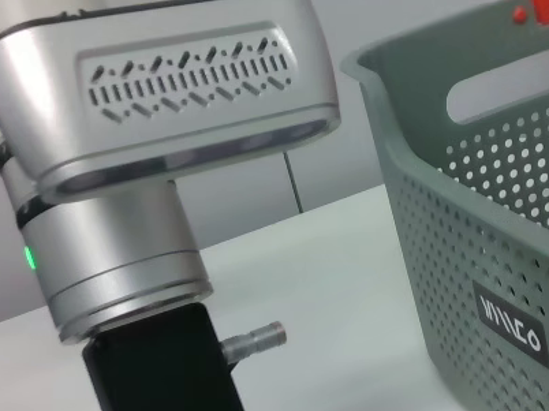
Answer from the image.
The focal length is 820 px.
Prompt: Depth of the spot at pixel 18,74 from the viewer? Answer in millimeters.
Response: 237

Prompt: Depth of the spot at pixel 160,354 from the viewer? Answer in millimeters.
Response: 281

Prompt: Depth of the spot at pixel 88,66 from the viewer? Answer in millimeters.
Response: 240

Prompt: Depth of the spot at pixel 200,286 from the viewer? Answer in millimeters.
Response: 289

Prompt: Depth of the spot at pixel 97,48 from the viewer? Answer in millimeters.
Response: 242

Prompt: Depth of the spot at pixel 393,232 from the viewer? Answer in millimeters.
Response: 686

